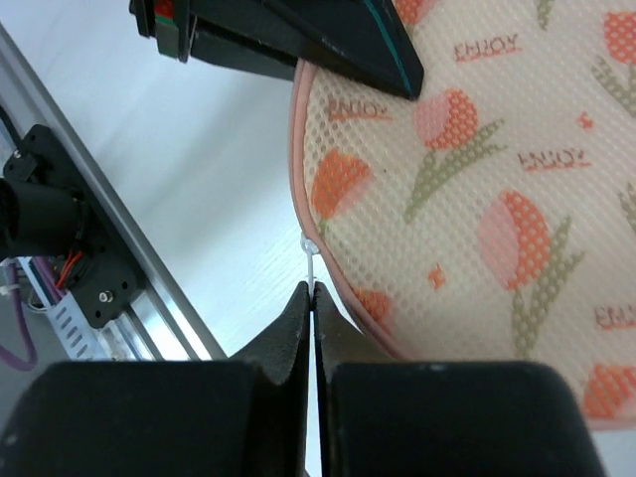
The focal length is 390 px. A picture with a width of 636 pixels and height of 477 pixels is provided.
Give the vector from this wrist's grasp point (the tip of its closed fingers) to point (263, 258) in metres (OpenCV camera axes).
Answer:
(-0.037, -0.006, 0.140)

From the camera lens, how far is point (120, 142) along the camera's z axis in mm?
342

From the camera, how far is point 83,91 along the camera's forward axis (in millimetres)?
360

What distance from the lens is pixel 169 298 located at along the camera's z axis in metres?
0.319

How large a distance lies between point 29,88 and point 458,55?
428 millimetres

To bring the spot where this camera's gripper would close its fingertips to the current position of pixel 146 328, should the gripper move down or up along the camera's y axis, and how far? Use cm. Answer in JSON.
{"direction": "down", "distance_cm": 5.4}

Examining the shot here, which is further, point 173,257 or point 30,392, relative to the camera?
point 173,257

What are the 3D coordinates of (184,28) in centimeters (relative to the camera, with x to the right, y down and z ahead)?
(-4.1, -6.6, 12.1)

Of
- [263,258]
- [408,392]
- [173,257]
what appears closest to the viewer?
[408,392]

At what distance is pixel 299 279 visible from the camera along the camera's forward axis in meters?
0.279

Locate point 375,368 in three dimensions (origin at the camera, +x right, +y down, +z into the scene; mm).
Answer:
(5, 11, 34)

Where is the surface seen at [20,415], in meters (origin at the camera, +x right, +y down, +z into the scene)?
(-0.024, 0.015, 0.032)

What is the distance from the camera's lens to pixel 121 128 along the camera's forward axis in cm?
34.2

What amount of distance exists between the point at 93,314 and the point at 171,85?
207 mm

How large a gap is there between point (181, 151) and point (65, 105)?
0.492 ft

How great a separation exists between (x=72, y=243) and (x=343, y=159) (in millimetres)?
297

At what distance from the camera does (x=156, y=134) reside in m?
0.329

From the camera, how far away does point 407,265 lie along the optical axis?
0.142m

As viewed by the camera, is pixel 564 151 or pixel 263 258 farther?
pixel 263 258

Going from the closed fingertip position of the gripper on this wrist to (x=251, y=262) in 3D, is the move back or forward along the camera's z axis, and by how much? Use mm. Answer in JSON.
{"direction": "forward", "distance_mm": 144}

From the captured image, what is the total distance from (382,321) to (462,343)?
3.1 centimetres

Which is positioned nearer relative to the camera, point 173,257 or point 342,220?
point 342,220

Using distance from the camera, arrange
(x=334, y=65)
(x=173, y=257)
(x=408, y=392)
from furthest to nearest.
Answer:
(x=173, y=257)
(x=334, y=65)
(x=408, y=392)

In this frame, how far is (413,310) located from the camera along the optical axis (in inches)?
5.57

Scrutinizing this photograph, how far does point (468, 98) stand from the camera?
0.443ft

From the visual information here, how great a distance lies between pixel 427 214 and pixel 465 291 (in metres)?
0.032

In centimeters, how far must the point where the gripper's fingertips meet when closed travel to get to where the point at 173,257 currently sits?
20.6
